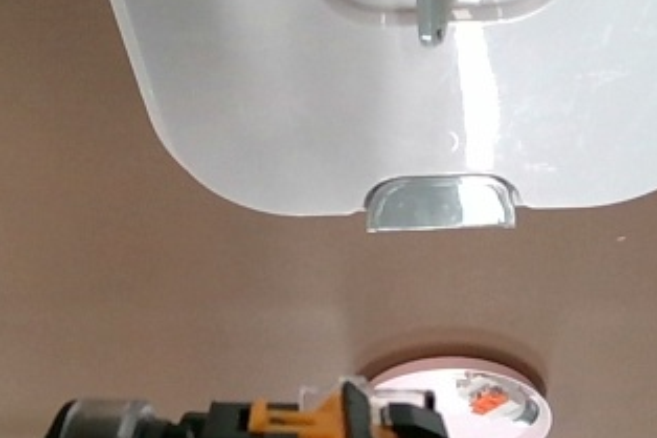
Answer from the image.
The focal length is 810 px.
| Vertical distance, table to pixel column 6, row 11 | 0.000 m |
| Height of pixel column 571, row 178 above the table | 0.151 m |
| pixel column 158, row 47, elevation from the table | 0.151 m |
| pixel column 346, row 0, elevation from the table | 0.148 m |
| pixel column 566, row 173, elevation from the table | 0.151 m |
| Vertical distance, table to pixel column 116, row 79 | 0.000 m |
